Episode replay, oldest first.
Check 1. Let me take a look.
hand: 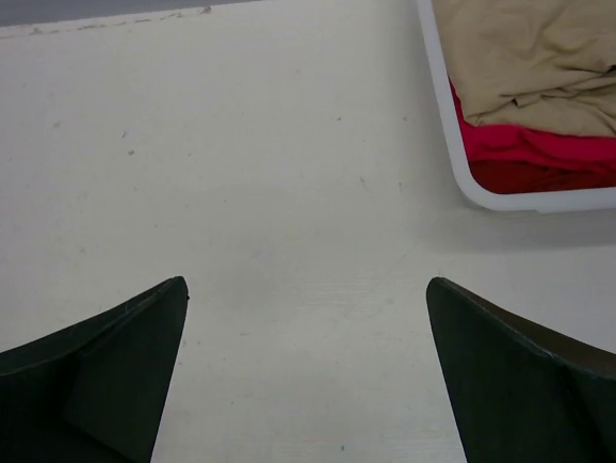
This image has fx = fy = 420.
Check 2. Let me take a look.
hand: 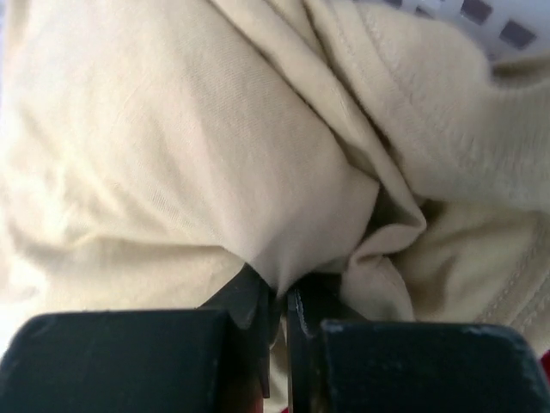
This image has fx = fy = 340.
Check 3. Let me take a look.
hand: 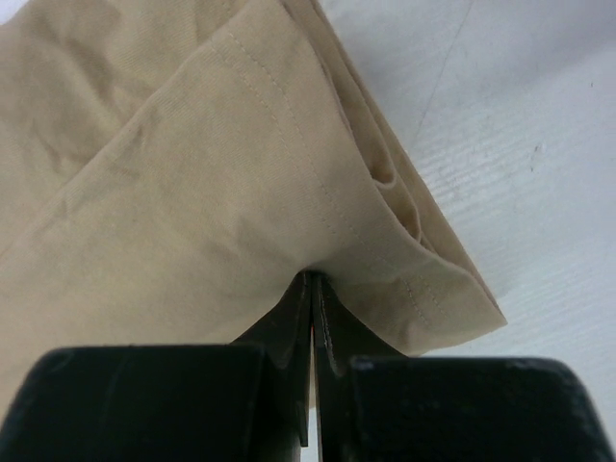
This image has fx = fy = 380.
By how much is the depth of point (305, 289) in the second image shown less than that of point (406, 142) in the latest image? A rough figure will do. 35 mm
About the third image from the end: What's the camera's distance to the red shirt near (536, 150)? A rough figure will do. 405 mm
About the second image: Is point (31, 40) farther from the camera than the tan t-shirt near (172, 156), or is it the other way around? point (31, 40)
